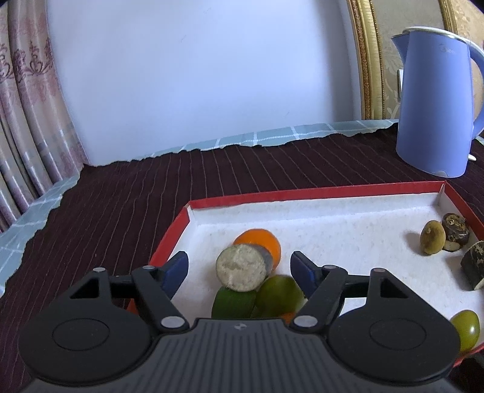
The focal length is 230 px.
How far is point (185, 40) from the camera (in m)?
0.619
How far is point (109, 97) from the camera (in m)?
0.768
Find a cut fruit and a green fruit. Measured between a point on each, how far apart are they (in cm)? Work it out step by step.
Cut fruit: pixel (263, 238), depth ≈ 18.8 cm
Green fruit: pixel (279, 295), depth ≈ 14.5 cm
Offset in the image plane ≈ 3.5 cm
Depth offset = 18.8 − 14.5 = 4.3 cm
Straight-line distance = √(offset in the image plane² + depth offset²) = √(3.5² + 4.3²) = 5.5 cm
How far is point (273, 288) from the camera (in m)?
0.150
